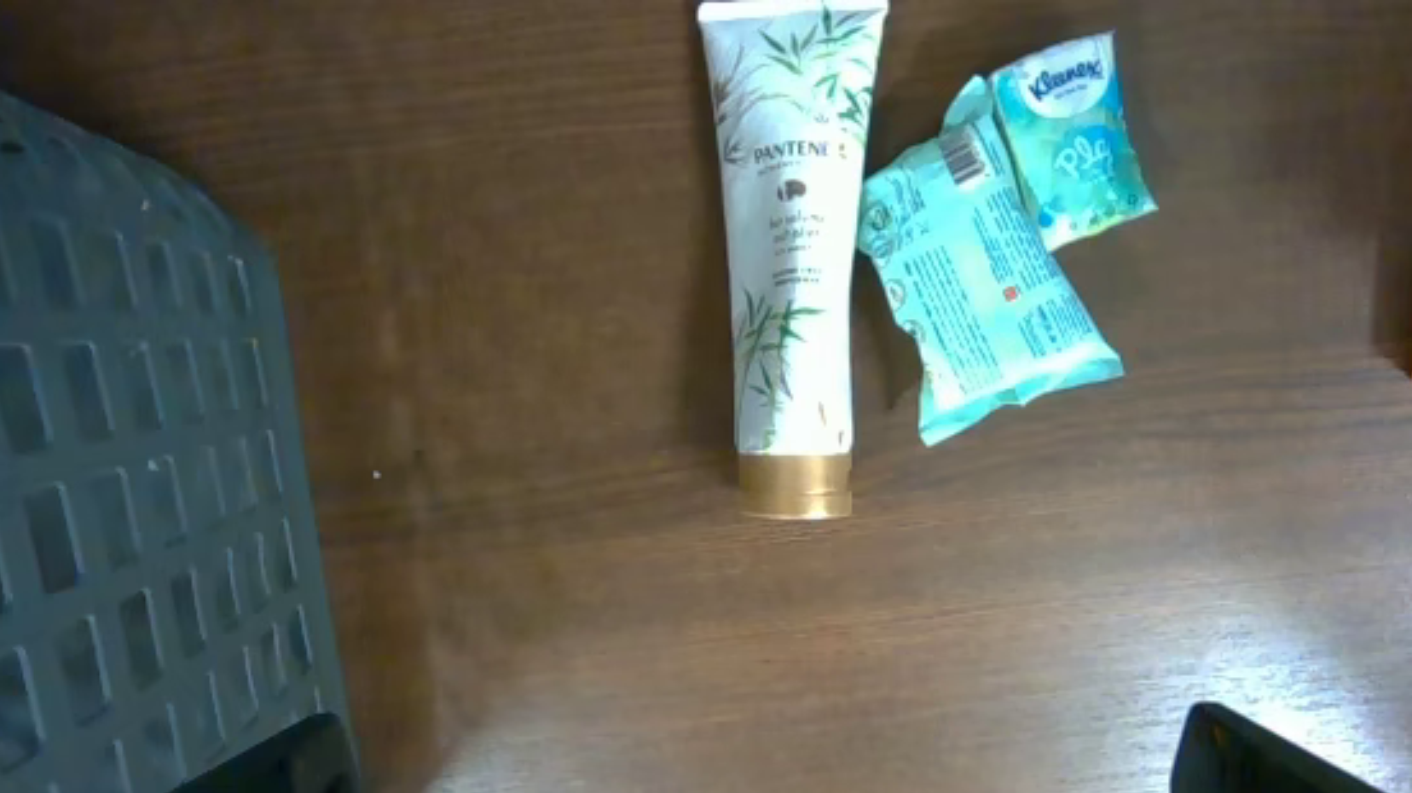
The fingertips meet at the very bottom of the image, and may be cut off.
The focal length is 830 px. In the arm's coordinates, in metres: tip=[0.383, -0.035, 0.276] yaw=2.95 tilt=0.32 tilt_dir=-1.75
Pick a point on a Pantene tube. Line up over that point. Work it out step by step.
Pantene tube: pixel (789, 47)
Spot straight below the gripper: (771, 468)
Error right in the image ≈ 0.005 m
Error up in the image ≈ 0.166 m
Image right, in the arm's axes = (cos(yaw), sin(yaw)) = (cos(2.95), sin(2.95)) = (-0.982, 0.190)
Image up, in the arm's axes = (-sin(yaw), cos(yaw)) = (-0.190, -0.982)
Move = error right × image right + error up × image up = 0.005 × (-0.982, 0.190) + 0.166 × (-0.190, -0.982) = (-0.036, -0.162) m
Target = tip + move = (0.383, -0.035) + (-0.036, -0.162) = (0.347, -0.197) m
Length of the move = √((-0.036)² + (-0.162)²) = 0.166 m
Lined up before moving (within 0.02 m)? 0.166 ≥ 0.02, so no
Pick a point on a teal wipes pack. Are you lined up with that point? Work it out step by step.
Teal wipes pack: pixel (988, 310)
Spot straight below the gripper: (771, 468)
Error right in the image ≈ 0.085 m
Error up in the image ≈ 0.062 m
Image right, in the arm's axes = (cos(yaw), sin(yaw)) = (cos(2.95), sin(2.95)) = (-0.982, 0.190)
Image up, in the arm's axes = (-sin(yaw), cos(yaw)) = (-0.190, -0.982)
Move = error right × image right + error up × image up = 0.085 × (-0.982, 0.190) + 0.062 × (-0.190, -0.982) = (-0.095, -0.045) m
Target = tip + move = (0.383, -0.035) + (-0.095, -0.045) = (0.288, -0.080) m
Length of the move = √((-0.095)² + (-0.045)²) = 0.105 m
Lined up (within 0.02 m)? 0.105 ≥ 0.02, so no
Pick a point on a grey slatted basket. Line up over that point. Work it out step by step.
Grey slatted basket: pixel (141, 622)
Spot straight below the gripper: (771, 468)
Error right in the image ≈ -0.185 m
Error up in the image ≈ -0.036 m
Image right, in the arm's axes = (cos(yaw), sin(yaw)) = (cos(2.95), sin(2.95)) = (-0.982, 0.190)
Image up, in the arm's axes = (-sin(yaw), cos(yaw)) = (-0.190, -0.982)
Move = error right × image right + error up × image up = -0.185 × (-0.982, 0.190) + (-0.036) × (-0.190, -0.982) = (0.189, 0.000) m
Target = tip + move = (0.383, -0.035) + (0.189, 0.000) = (0.572, -0.035) m
Length of the move = √(0.189² + 0.000²) = 0.189 m
Lined up before moving (within 0.02 m)? 0.189 ≥ 0.02, so no
